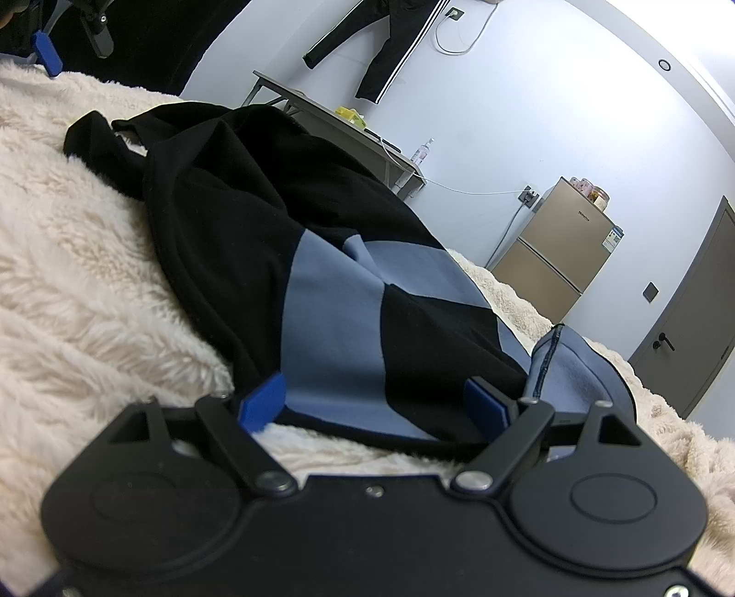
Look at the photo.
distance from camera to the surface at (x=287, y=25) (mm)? 1633 mm
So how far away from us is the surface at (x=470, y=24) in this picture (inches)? 59.1 in
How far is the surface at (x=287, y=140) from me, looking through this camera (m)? 0.225 m
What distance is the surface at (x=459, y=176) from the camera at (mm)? 1663 mm
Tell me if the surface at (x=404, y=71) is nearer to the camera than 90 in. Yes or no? yes
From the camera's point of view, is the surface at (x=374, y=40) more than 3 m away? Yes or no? no
